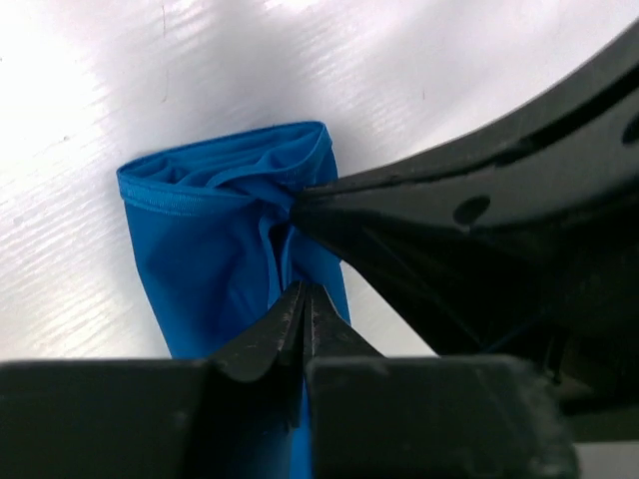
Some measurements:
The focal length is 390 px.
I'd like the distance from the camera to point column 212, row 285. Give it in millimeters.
156mm

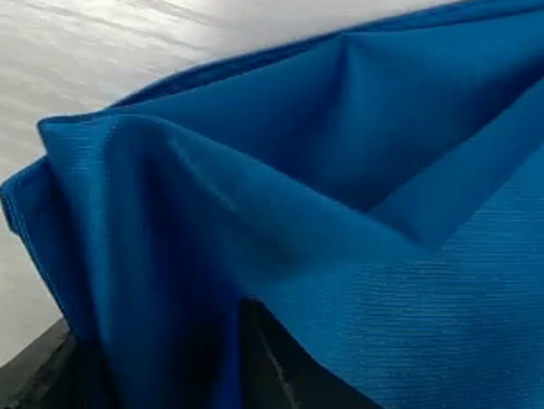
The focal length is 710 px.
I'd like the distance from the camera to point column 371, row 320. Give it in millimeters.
166mm

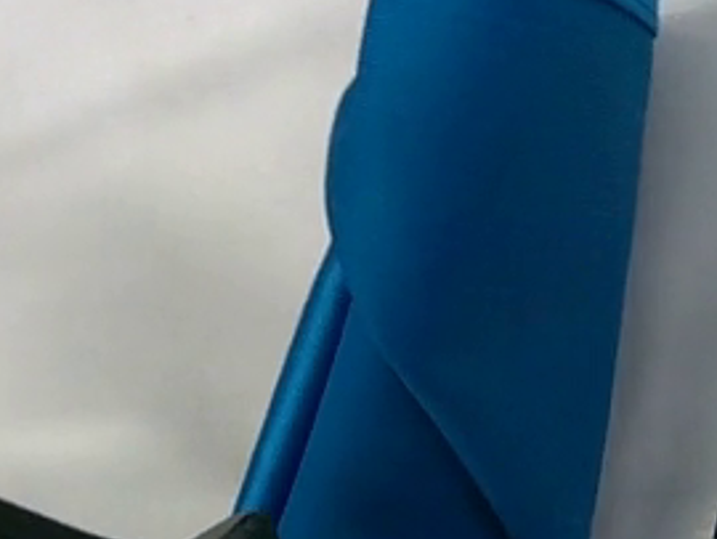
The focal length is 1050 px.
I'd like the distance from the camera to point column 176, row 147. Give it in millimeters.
333mm

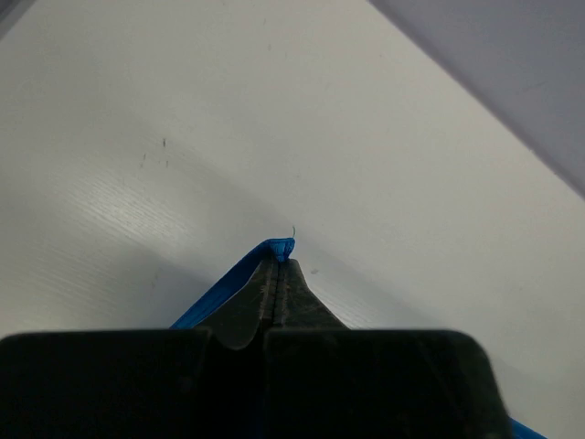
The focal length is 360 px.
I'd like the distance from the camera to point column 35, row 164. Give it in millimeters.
301mm

